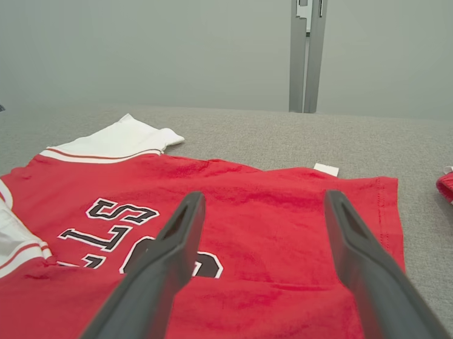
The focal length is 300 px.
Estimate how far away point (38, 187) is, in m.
0.33
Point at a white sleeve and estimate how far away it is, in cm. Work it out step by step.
Location: (128, 139)
Endpoints: (40, 153), (169, 128)
Size in the image = √((169 − 40)² + (153 − 128)²) = 131 px
Physical size ≈ 16.6 cm
Depth = focal length × physical size ÷ size in the image = 300 × 16.6 ÷ 131 = 38.0 cm
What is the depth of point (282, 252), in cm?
24.7
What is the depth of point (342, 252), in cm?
8.5
